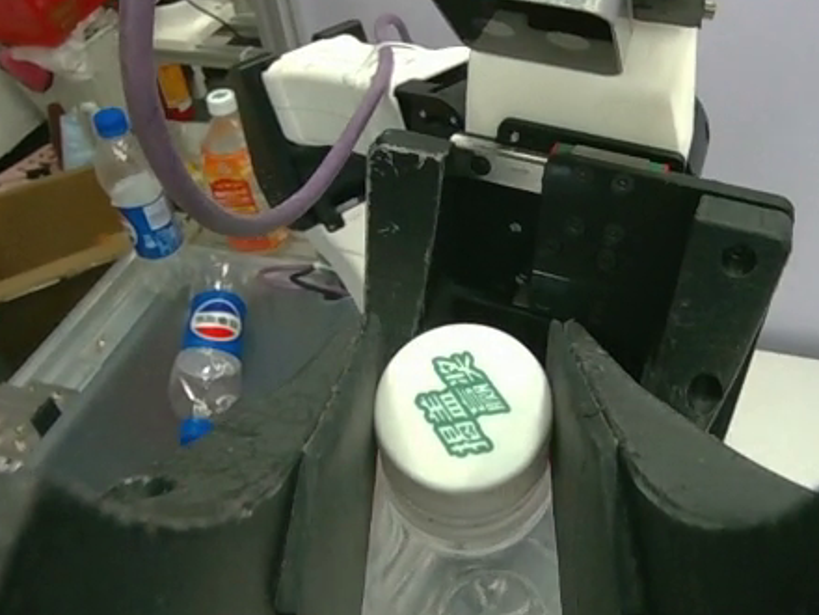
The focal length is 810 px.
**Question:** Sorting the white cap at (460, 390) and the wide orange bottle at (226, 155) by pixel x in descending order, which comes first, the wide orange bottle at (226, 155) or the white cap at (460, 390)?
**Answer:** The white cap.

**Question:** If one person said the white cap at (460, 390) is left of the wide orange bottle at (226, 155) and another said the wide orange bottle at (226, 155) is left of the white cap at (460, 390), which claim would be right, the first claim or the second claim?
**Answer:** The second claim.

